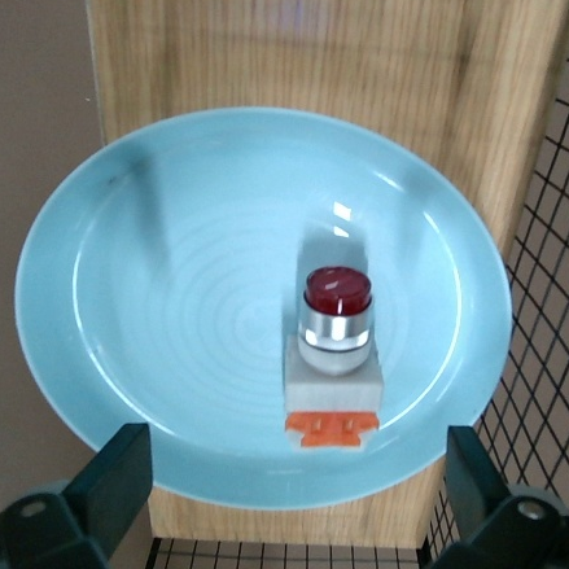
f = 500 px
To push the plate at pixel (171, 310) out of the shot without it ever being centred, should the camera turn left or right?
right
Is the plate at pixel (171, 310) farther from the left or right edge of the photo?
right
